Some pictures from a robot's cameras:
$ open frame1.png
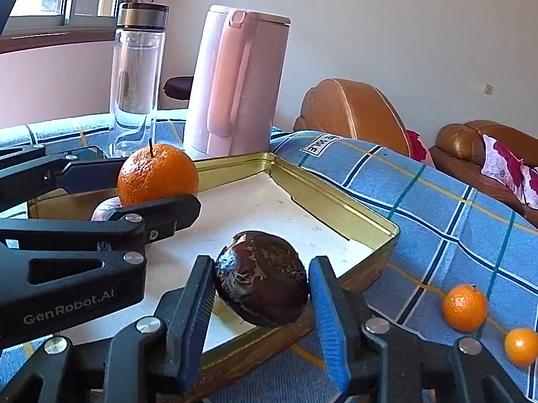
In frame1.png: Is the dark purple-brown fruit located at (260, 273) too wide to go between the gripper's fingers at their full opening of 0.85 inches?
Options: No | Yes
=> Yes
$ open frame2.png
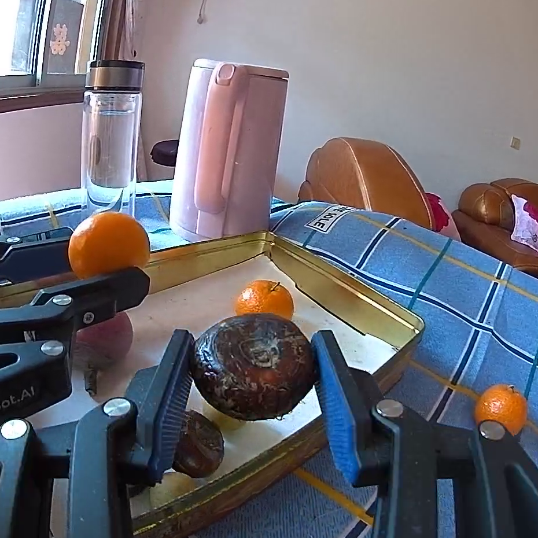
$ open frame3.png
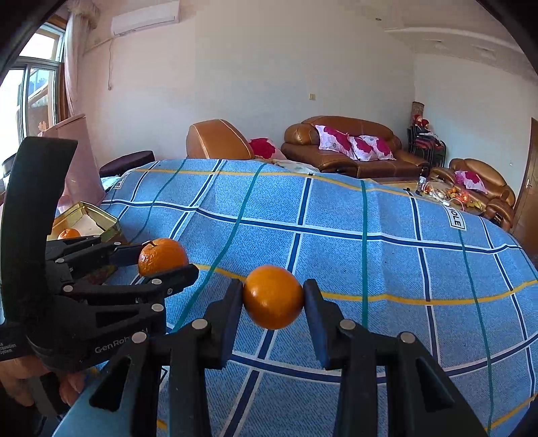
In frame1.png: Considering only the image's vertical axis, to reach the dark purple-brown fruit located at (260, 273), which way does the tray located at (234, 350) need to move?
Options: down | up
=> up
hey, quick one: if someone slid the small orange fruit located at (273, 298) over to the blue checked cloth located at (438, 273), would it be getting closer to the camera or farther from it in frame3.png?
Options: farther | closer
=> farther
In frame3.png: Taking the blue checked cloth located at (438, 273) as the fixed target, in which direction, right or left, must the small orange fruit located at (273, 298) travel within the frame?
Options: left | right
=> right
